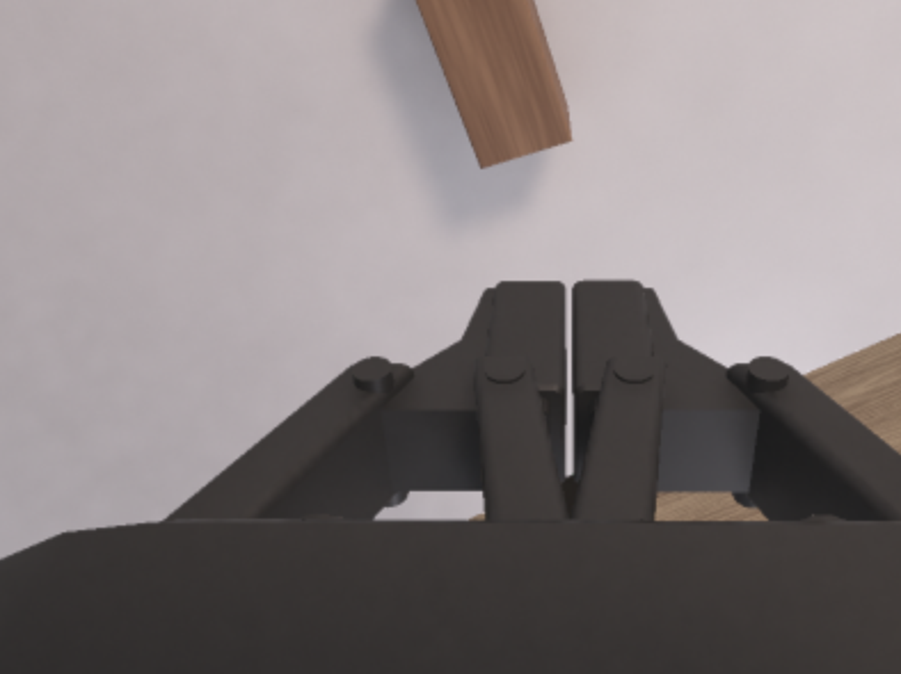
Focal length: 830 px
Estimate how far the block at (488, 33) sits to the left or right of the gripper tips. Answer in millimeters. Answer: 20 to the left
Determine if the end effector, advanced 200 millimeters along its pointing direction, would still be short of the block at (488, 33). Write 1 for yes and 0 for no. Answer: 0
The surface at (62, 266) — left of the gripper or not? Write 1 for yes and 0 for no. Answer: 1
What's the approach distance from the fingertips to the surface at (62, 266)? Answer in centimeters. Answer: 12.8
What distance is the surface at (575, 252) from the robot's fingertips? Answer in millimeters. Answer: 148
